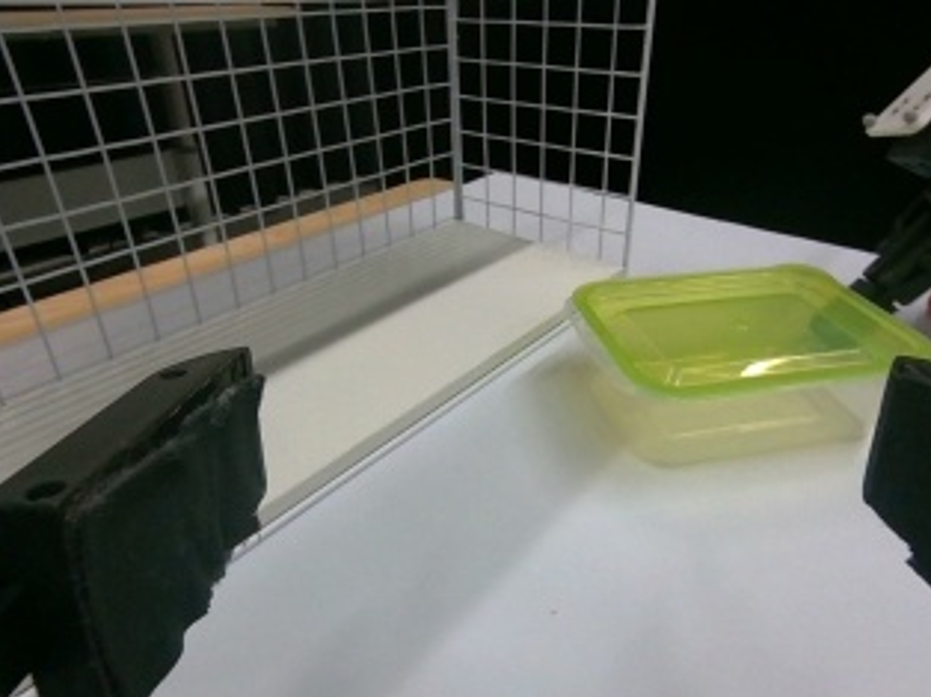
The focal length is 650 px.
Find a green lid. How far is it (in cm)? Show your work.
Location: (751, 330)
Endpoints: (600, 343), (893, 318)
Span in pixels = sqrt((893 - 600)^2 + (343 - 318)^2) = 294 px
True span: about 14.6 cm
Distance from the camera = focal length * true span / span in pixels = 650 * 14.6 / 294 = 32.3 cm
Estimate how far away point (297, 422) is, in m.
0.297
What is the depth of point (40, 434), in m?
0.287
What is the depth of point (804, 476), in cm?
29.1
